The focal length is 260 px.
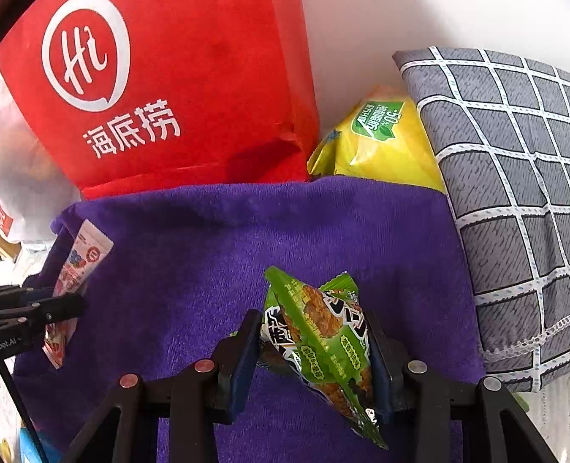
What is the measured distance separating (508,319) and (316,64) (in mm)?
239

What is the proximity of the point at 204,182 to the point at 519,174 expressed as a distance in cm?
19.9

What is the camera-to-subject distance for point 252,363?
0.089 meters

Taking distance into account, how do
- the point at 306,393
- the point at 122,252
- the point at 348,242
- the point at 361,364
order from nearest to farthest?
the point at 361,364, the point at 306,393, the point at 348,242, the point at 122,252

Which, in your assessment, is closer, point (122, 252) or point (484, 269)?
point (484, 269)

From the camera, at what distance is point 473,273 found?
0.319 ft

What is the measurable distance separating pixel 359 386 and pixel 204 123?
143 millimetres

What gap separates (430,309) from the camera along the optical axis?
0.099 meters

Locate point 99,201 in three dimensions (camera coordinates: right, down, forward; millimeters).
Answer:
(-174, -31, 197)

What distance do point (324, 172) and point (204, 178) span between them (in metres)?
0.079

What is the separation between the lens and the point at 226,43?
0.307 ft

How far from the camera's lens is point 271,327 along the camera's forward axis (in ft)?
0.286

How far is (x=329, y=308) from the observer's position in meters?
0.083

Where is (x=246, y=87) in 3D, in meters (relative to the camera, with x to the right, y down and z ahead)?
(-0.020, -0.071, 0.114)

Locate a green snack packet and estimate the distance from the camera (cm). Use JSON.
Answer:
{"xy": [323, 343], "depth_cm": 7.2}

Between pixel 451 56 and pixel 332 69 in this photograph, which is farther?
pixel 332 69

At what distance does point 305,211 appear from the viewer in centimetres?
15.4

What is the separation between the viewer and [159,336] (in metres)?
0.144
